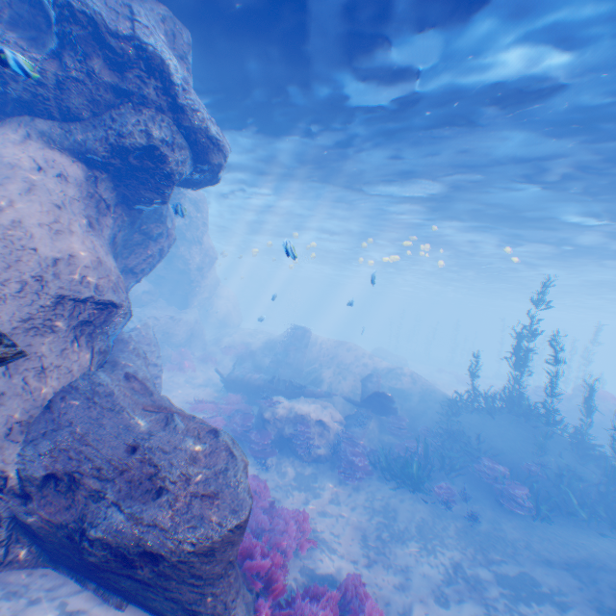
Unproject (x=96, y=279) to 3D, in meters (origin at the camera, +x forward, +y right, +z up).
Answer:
(6.80, -4.66, 0.63)

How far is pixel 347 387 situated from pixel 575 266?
2303 cm

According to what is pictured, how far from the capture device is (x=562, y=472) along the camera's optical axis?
40.3 feet

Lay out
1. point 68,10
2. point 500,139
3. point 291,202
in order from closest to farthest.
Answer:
point 68,10 < point 500,139 < point 291,202

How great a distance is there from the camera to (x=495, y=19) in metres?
6.98

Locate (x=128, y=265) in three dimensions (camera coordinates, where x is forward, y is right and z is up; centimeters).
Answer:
(1070, -623, 149)

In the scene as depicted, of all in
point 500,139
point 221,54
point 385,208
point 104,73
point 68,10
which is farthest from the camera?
point 385,208

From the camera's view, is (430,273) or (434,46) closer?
(434,46)

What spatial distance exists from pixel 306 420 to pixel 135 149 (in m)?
12.4

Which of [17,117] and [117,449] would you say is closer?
[117,449]

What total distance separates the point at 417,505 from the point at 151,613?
31.2 feet

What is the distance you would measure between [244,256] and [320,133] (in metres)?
46.9

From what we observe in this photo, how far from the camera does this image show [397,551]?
31.7ft

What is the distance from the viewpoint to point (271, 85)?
34.0 feet

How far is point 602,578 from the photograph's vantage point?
801 centimetres

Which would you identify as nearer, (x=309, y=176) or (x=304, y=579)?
(x=304, y=579)

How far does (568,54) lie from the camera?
24.6 feet

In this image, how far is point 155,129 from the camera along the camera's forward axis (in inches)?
298

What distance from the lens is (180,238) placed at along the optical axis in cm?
2289

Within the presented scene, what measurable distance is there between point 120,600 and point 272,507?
5214 millimetres

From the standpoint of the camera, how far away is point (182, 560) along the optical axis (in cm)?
472

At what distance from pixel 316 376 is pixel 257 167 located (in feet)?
41.1

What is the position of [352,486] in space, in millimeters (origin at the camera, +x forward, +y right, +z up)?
(12680, 1843, -7350)
